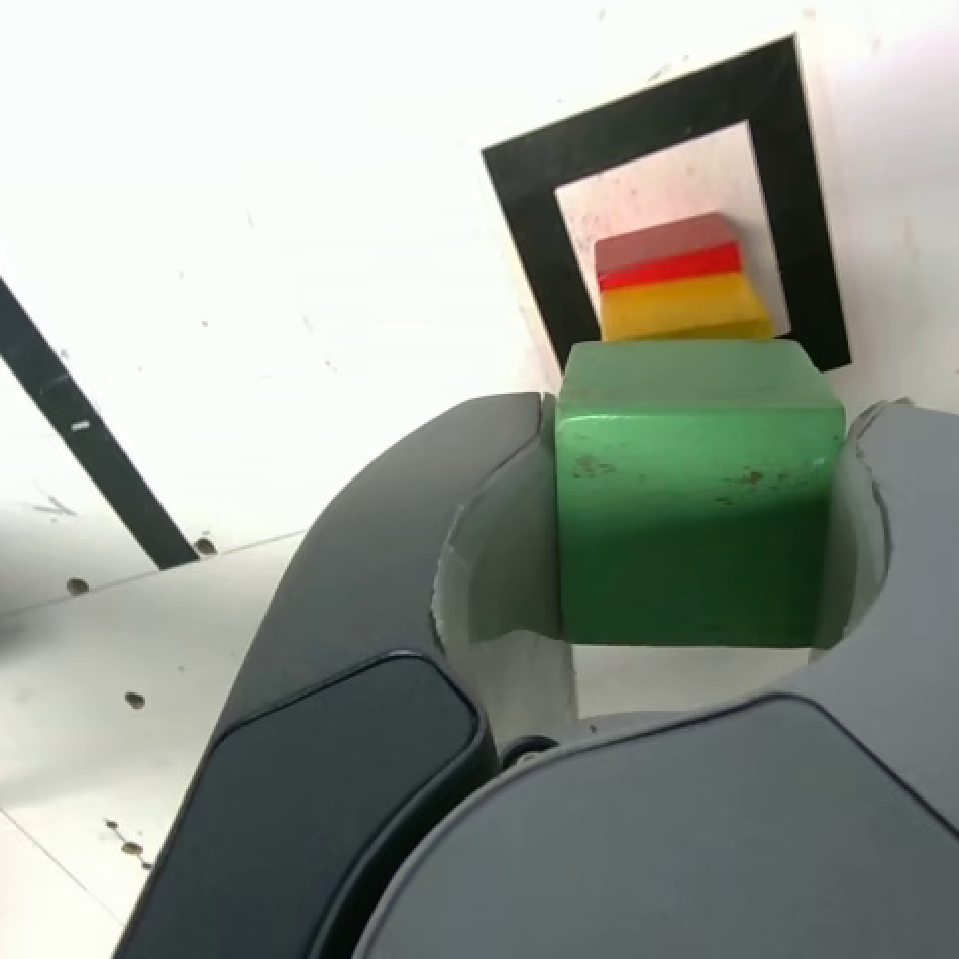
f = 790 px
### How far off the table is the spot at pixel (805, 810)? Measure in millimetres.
224

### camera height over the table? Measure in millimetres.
260

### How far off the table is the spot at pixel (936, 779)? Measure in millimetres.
222

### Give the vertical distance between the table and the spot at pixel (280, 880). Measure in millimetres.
226

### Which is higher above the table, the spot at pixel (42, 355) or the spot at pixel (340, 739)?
spot at pixel (340, 739)

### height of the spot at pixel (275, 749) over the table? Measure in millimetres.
214

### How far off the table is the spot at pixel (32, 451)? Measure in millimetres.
0

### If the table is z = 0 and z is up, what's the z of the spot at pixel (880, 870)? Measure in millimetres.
228

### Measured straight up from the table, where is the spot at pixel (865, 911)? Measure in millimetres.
231

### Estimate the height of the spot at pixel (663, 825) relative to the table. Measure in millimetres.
224

